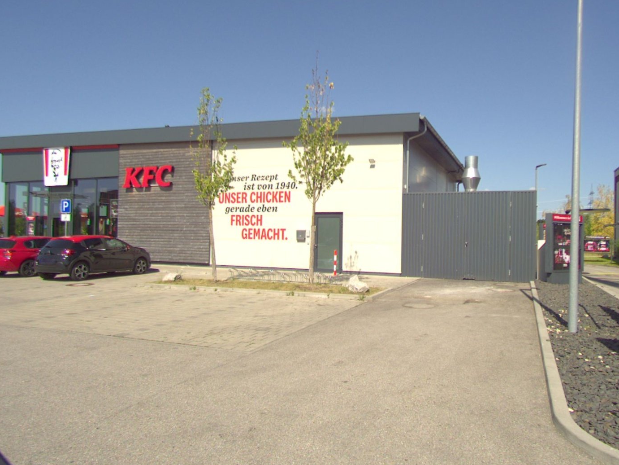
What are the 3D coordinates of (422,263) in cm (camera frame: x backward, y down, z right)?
(-1582, 107, 407)

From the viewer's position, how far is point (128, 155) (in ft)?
72.8

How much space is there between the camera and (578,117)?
6.86 meters

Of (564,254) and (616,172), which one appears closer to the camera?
(564,254)

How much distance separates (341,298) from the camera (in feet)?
35.2

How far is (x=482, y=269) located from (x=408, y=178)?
4.14m

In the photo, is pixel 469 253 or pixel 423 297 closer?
pixel 423 297

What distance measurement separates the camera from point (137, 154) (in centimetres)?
2180

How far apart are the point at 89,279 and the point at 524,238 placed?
15.0 meters

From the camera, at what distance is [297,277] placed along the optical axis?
52.7 ft

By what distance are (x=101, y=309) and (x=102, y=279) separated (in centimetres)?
695

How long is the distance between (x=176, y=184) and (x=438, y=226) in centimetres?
1187

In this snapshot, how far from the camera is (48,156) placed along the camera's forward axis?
24.4m

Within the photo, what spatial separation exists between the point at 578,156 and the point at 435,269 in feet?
30.0

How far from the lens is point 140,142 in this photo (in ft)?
70.1

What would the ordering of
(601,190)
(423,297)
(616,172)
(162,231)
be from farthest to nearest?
(601,190)
(616,172)
(162,231)
(423,297)

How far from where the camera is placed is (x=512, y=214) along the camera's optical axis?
573 inches

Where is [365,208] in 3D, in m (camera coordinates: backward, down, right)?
(-16.80, -0.88, 2.16)

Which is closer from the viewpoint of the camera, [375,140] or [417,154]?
[375,140]

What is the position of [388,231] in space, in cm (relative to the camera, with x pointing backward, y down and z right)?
(-1639, -4, 297)

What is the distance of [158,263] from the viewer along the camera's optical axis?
21.3 meters

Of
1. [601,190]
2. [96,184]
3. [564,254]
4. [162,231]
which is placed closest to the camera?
[564,254]

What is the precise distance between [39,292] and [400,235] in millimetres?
11287
